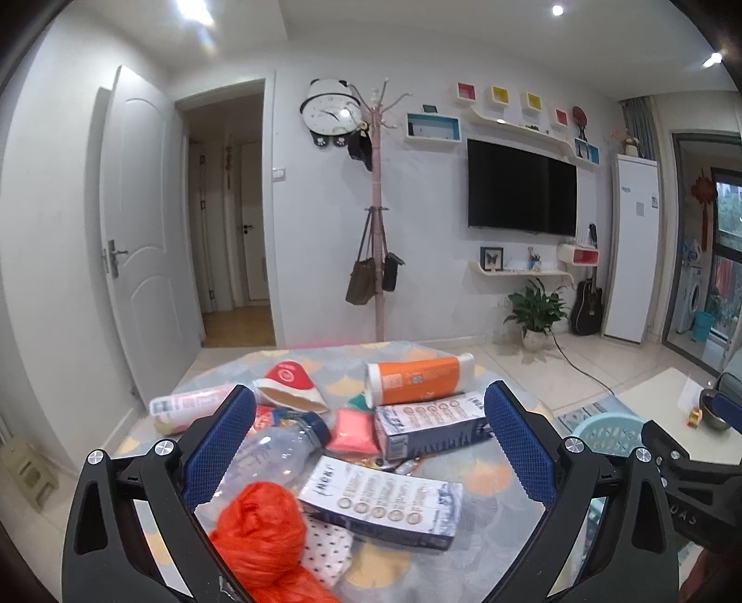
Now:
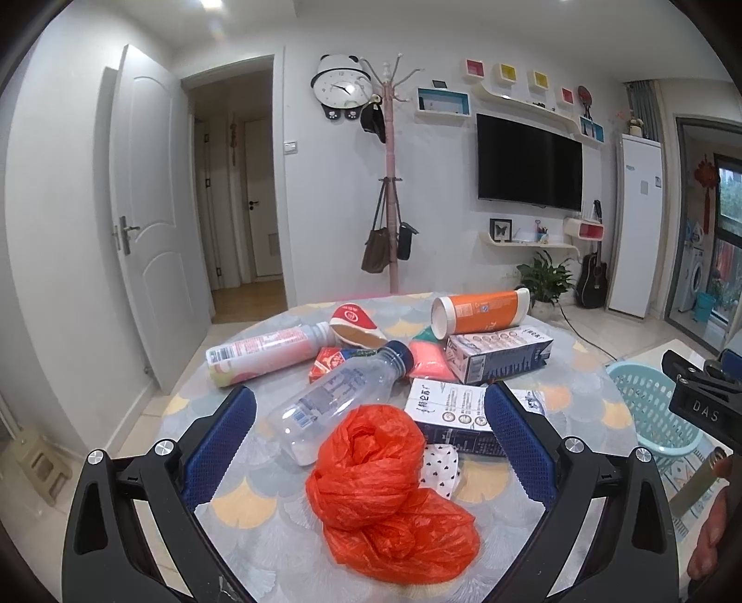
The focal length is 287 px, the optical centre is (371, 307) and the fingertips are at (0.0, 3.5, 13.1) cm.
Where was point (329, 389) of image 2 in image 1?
[237, 459]
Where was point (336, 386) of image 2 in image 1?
[243, 457]
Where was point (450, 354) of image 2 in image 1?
[377, 425]
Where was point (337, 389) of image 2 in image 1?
[243, 460]
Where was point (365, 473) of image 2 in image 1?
[243, 547]
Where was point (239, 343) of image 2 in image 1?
[177, 397]
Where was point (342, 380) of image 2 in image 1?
[249, 451]
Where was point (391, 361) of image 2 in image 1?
[302, 435]
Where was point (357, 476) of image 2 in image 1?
[238, 548]
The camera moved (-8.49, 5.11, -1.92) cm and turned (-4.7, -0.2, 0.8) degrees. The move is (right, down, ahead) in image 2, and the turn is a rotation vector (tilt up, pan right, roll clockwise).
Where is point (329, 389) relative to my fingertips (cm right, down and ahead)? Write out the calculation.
Same point in image 1: (237, 459)
Lens distortion: too large to triangulate
Depth ≈ 24.8 cm
Right of the camera ≈ -3.8 cm
Down from the camera ≈ 7.4 cm
From the fingertips = (right, down, depth) − fingertips = (-3.8, 7.4, 24.8) − (0.0, 3.5, 13.1) = (-3.8, 3.9, 11.7) cm
Between the fingers? no
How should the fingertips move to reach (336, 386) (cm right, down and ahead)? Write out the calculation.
Same point in image 1: (243, 457)
Lens distortion: too large to triangulate
Depth ≈ 25.3 cm
Right of the camera ≈ -3.2 cm
Down from the camera ≈ 7.2 cm
From the fingertips = (right, down, depth) − fingertips = (-3.2, 7.2, 25.3) − (0.0, 3.5, 13.1) = (-3.2, 3.7, 12.2) cm
Between the fingers? no
